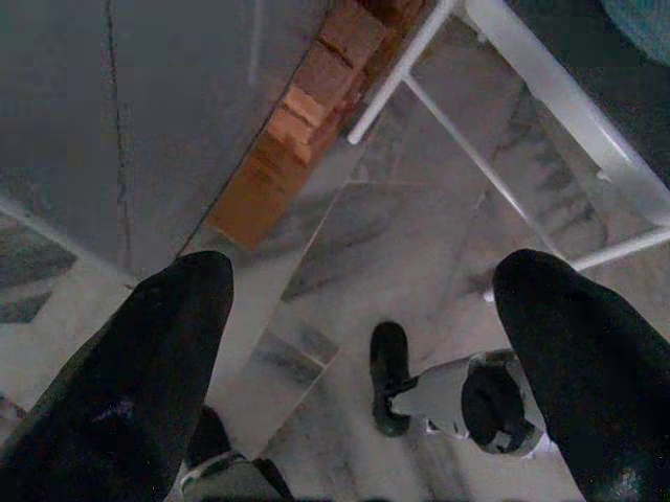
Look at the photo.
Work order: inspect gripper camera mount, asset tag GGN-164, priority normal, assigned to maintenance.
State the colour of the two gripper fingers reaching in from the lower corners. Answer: The gripper fingers are black.
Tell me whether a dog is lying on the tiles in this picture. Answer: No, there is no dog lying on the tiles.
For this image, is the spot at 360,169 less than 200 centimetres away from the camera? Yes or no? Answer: yes
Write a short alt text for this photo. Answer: Wrist-camera view down to a tiled floor
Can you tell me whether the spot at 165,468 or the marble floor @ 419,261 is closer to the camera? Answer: the spot at 165,468
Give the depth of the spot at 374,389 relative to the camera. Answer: approx. 70.4 centimetres
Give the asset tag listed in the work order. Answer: GGN-164
